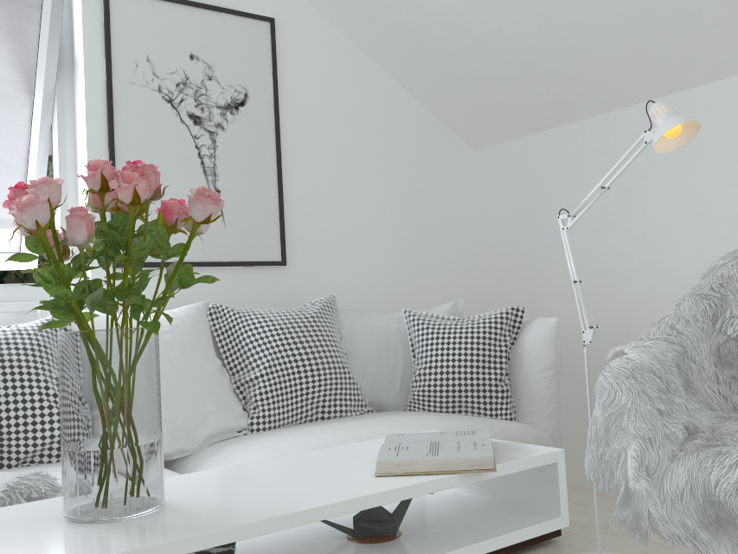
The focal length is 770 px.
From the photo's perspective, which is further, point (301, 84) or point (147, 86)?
point (301, 84)

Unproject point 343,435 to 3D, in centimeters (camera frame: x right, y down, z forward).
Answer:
(-7, 48, 232)

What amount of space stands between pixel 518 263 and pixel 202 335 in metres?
1.75

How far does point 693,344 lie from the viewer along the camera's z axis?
6.92ft

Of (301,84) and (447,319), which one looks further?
(301,84)

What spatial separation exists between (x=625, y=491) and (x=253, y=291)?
1862 mm

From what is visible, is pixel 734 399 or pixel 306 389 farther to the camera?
pixel 306 389

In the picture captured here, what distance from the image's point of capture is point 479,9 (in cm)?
304

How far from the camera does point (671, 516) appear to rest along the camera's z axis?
1.61m

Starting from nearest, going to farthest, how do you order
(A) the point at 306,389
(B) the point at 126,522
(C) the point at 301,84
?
(B) the point at 126,522 → (A) the point at 306,389 → (C) the point at 301,84

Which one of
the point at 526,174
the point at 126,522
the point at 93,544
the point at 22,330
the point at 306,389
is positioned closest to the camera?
the point at 93,544

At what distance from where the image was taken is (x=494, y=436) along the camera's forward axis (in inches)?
98.0

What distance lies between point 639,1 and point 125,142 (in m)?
1.95

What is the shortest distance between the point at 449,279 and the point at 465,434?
2.20 meters

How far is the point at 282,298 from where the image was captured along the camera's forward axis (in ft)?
10.7

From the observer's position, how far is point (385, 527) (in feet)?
4.83

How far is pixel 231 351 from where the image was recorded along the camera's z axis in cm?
264

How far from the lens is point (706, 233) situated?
2.92m

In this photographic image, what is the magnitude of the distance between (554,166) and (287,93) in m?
1.26

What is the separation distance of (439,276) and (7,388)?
2.13m

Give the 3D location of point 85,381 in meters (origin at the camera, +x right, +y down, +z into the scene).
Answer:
(-0.45, 0.17, 1.25)

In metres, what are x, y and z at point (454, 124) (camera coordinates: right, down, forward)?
(0.43, -0.76, 3.82)

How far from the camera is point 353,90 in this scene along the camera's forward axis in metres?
3.54
